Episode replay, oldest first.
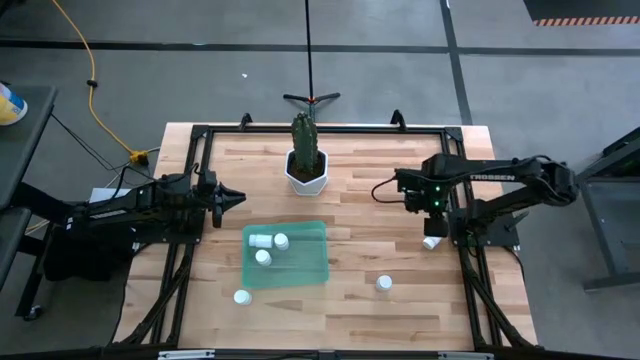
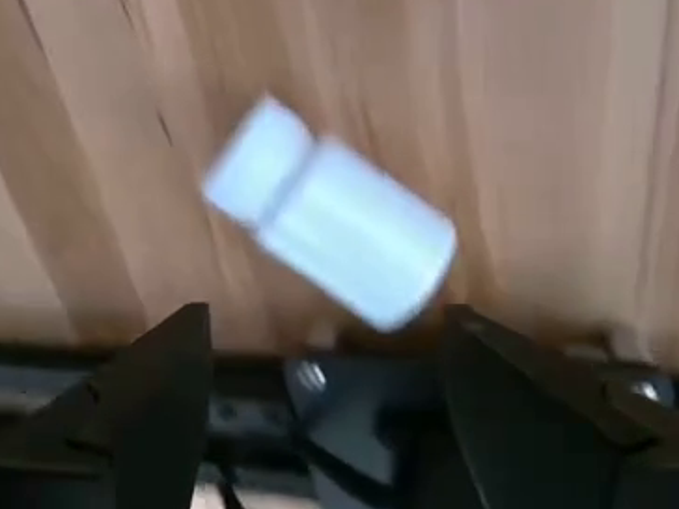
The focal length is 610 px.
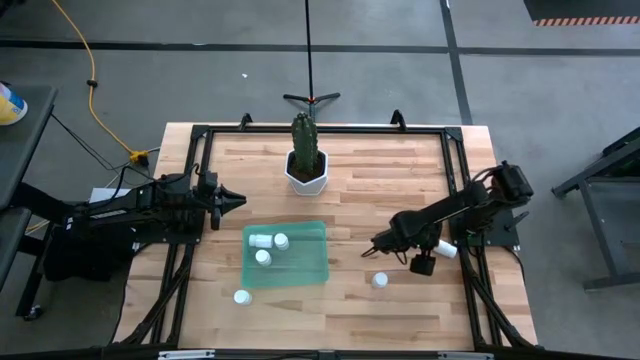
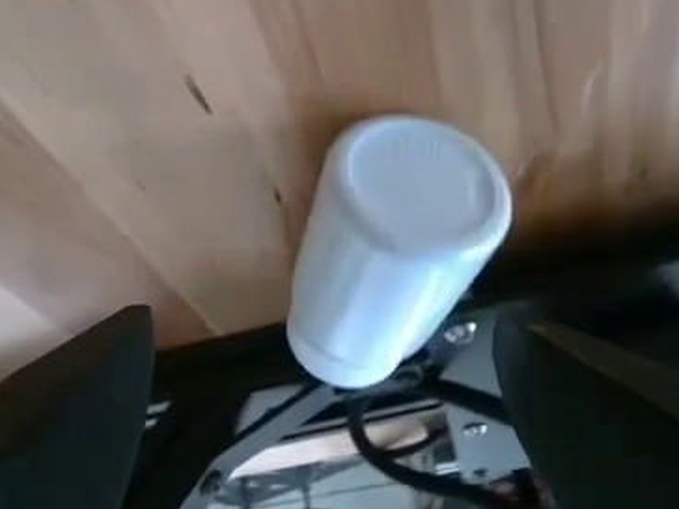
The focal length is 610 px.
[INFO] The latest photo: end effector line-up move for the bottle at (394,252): right 13 millimetres / up 7 millimetres
